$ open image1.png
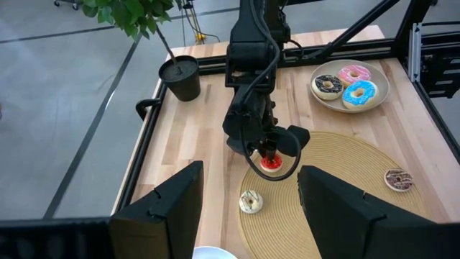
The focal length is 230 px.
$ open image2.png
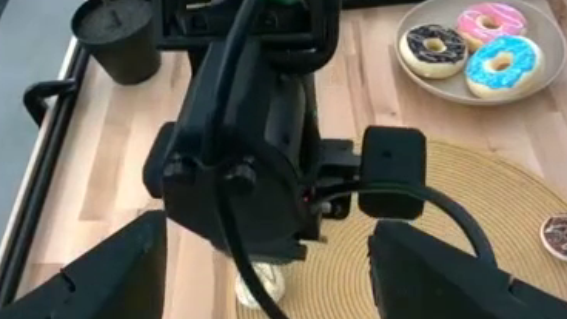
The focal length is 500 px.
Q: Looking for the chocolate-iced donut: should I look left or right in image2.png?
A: Right.
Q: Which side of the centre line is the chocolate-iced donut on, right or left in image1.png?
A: Right.
